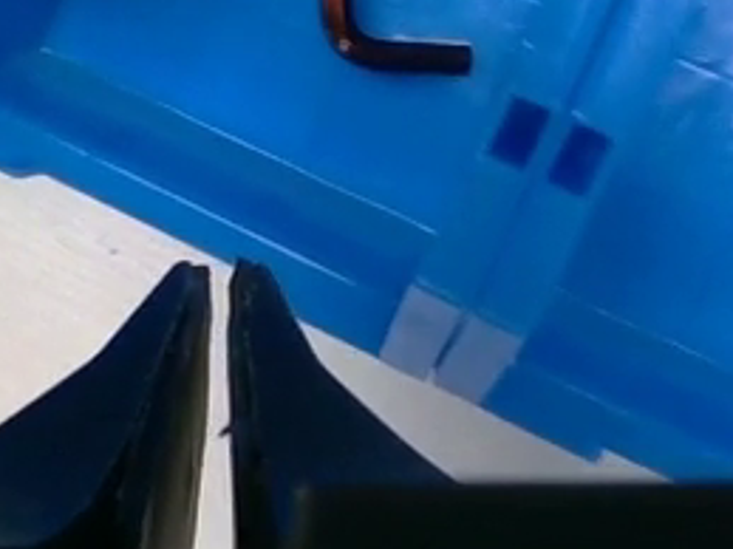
camera depth of pixel [717, 315] (m): 0.295
distance camera to pixel [391, 12] (m): 0.290
lens-to-pixel [66, 349] distance (m): 0.333
pixel [267, 77] depth value (m): 0.300
pixel [108, 236] camera distance (m): 0.322
depth at pixel [575, 97] (m): 0.184
